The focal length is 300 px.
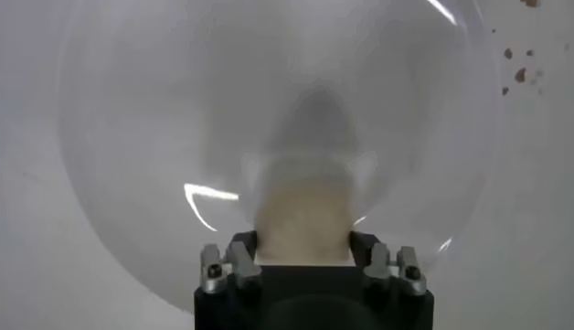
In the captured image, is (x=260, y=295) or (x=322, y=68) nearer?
(x=260, y=295)

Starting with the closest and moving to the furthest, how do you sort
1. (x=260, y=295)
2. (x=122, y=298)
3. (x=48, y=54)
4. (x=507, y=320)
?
(x=260, y=295)
(x=48, y=54)
(x=122, y=298)
(x=507, y=320)

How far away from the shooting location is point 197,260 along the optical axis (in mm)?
252

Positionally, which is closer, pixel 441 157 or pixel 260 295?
pixel 260 295

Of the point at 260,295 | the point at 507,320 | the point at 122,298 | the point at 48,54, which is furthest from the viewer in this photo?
the point at 507,320

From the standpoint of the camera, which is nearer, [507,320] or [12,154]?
[12,154]

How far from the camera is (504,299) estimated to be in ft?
0.922

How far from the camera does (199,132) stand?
0.240 m

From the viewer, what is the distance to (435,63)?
233 millimetres

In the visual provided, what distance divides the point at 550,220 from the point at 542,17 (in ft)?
0.577

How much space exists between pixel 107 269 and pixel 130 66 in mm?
168

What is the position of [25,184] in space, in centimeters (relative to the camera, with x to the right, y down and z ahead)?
(-21.2, 1.6, 24.5)

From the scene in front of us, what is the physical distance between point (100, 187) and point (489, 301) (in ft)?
1.173

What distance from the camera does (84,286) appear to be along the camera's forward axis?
0.256 m

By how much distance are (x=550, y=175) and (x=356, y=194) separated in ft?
0.577

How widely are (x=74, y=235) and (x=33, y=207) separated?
0.128ft

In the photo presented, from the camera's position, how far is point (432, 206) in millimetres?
254

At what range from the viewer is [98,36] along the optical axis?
211 millimetres

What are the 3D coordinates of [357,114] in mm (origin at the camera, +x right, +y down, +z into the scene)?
(56, -40, 241)

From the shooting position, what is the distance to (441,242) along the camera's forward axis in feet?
0.849

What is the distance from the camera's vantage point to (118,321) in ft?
0.857

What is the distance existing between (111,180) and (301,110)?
15.8 cm

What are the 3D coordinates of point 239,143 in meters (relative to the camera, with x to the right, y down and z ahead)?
(-0.038, -0.017, 0.242)
